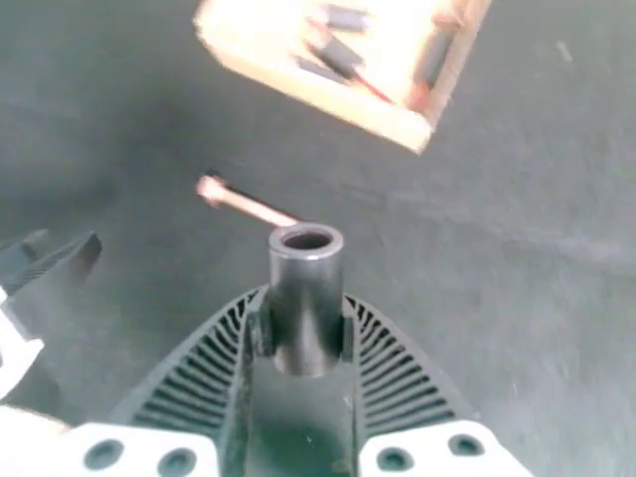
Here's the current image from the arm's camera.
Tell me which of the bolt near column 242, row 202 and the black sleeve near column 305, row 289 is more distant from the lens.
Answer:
bolt
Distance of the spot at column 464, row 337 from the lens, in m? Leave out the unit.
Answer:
0.302
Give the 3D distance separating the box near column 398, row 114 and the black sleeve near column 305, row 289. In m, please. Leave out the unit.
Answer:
0.196
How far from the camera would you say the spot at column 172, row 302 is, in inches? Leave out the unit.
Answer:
12.6
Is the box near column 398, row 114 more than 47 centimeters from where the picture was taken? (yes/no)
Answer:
No.
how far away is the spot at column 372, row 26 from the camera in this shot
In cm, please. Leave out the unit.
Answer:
32.5
